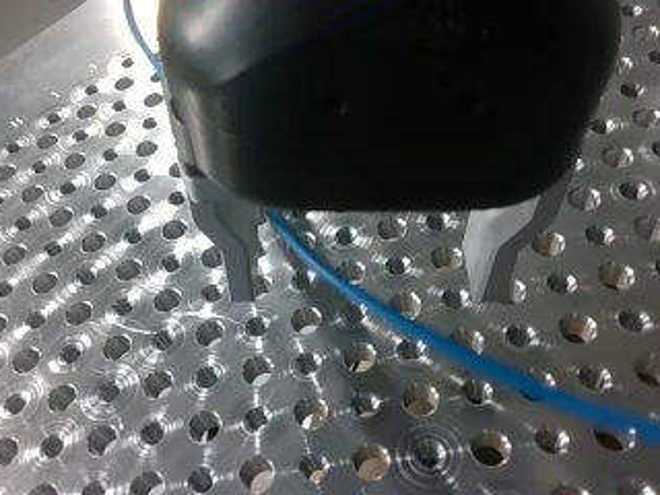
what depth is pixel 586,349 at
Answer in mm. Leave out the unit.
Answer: 161
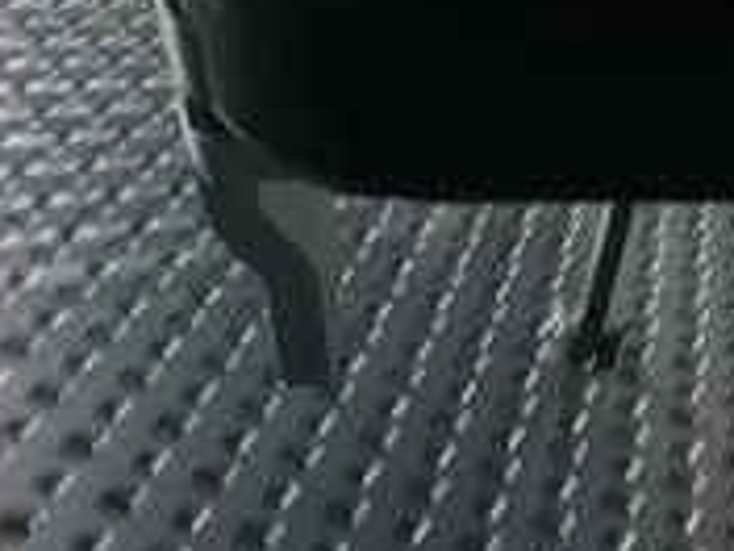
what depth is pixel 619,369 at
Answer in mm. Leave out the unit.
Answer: 329
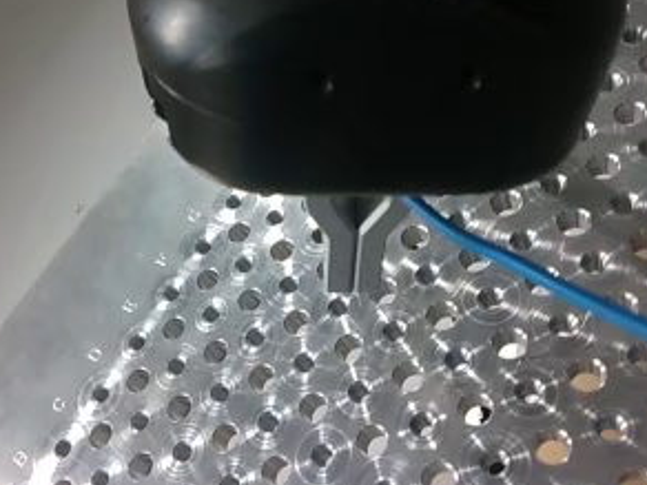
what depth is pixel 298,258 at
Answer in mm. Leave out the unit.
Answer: 221
